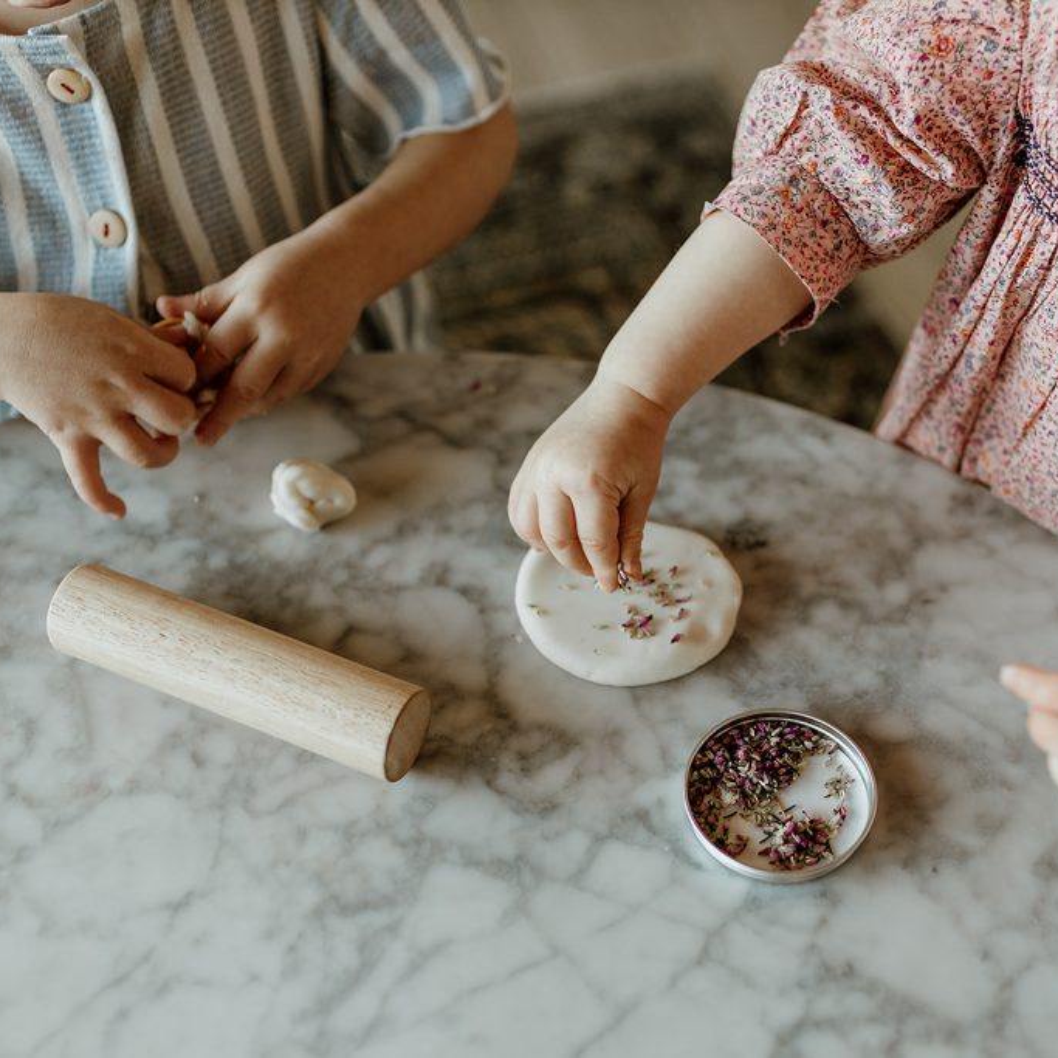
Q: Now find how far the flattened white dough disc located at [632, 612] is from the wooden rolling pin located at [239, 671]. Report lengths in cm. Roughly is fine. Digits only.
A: 15
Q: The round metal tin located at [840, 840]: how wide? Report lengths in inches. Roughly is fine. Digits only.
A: 3
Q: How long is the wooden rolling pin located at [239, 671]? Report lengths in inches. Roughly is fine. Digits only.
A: 6
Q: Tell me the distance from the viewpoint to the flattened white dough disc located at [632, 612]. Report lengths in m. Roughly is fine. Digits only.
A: 0.74
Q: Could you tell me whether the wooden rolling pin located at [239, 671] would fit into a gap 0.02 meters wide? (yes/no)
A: No.
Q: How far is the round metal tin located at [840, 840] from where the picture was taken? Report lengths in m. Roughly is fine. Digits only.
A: 0.69
